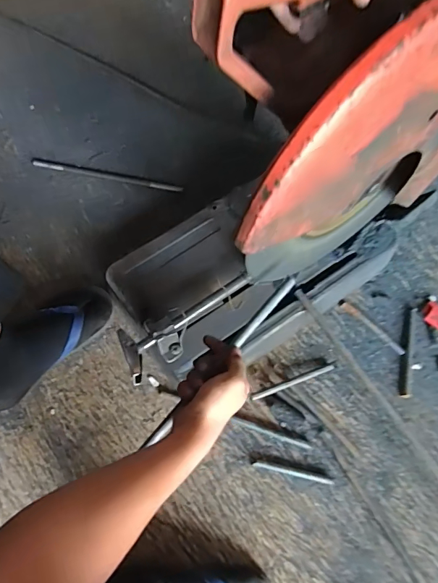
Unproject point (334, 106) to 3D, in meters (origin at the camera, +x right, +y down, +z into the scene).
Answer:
(0.081, -0.128, 0.325)

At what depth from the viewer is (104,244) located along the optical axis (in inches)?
31.96

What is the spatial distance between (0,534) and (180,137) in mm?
769

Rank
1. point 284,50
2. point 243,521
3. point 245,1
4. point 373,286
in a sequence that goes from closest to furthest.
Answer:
1. point 245,1
2. point 284,50
3. point 243,521
4. point 373,286

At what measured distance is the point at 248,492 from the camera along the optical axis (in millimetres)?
620

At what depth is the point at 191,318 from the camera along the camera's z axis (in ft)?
2.092

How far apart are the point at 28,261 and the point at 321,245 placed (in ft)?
1.725

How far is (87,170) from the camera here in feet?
2.853

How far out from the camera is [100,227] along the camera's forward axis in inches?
32.78

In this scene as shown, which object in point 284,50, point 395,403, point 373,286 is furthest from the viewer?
point 373,286

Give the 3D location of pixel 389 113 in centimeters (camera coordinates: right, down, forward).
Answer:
(13.2, -13.5, 35.7)

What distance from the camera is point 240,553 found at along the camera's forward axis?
0.580m

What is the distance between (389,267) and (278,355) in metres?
0.270

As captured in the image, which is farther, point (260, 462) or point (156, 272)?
point (156, 272)

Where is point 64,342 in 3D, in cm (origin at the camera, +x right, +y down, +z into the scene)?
(-24.9, 8.3, 66.7)

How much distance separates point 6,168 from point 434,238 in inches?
33.00

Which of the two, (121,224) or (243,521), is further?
(121,224)

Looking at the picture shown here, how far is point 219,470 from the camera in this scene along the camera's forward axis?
633 millimetres

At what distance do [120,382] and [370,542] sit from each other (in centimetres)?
45.5

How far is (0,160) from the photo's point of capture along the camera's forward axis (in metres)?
0.875

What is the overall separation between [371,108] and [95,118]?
28.41 inches

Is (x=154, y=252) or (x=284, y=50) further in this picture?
(x=154, y=252)

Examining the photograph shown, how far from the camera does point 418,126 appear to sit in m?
0.413
